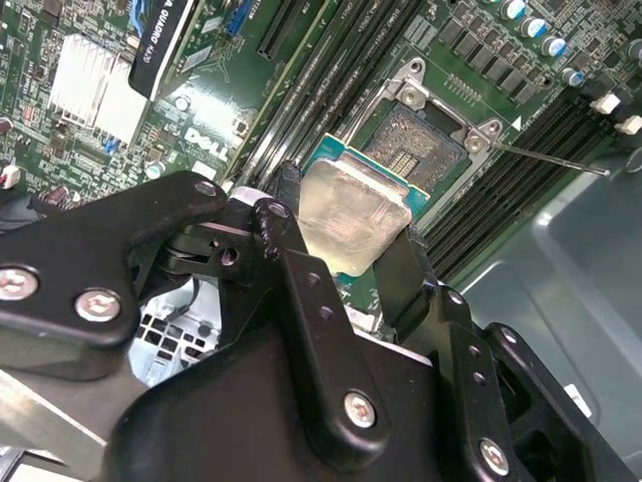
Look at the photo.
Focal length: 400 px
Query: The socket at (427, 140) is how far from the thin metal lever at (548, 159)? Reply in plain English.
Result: I get 6.9 centimeters.
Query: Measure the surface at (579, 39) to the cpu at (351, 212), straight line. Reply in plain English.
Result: Close to 15.3 centimeters.
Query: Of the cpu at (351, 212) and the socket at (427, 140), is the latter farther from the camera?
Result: yes
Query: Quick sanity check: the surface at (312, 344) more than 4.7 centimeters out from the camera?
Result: yes
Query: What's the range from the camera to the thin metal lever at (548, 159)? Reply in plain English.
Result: Close to 22.1 centimeters.
